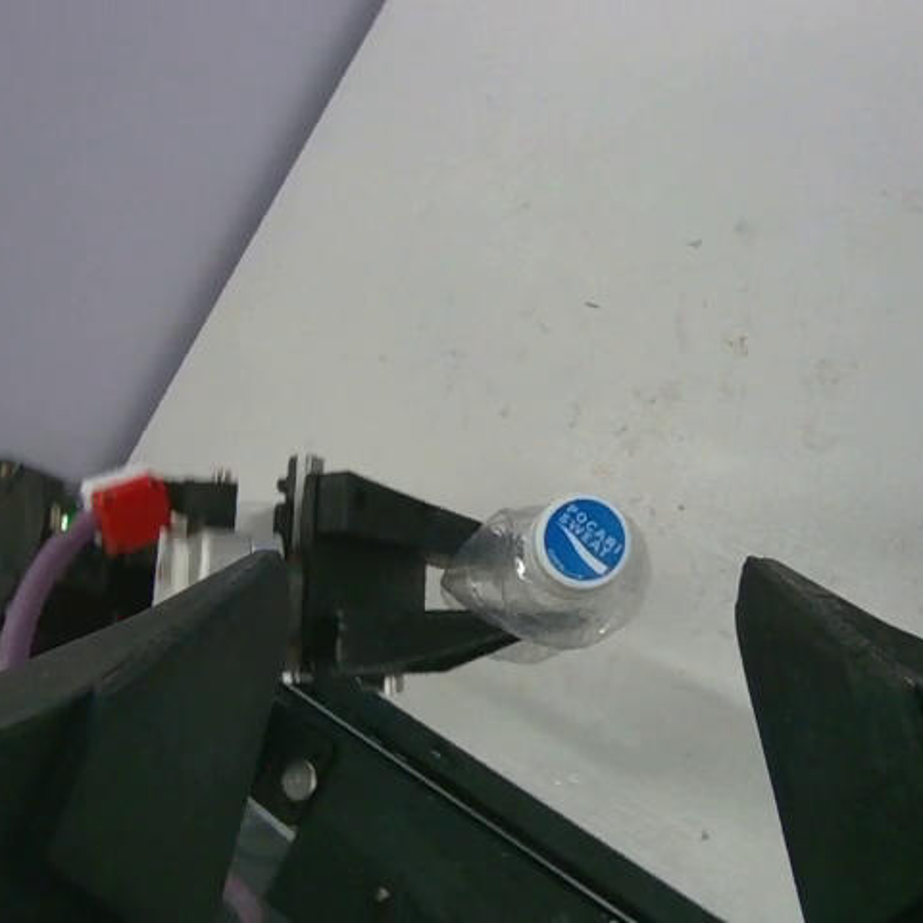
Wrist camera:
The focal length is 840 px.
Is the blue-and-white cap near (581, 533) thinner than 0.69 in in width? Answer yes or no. No.
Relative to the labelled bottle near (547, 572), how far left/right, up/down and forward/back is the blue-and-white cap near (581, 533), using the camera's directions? 0.4 in to the right, then 0.4 in up, then 0.0 in forward.
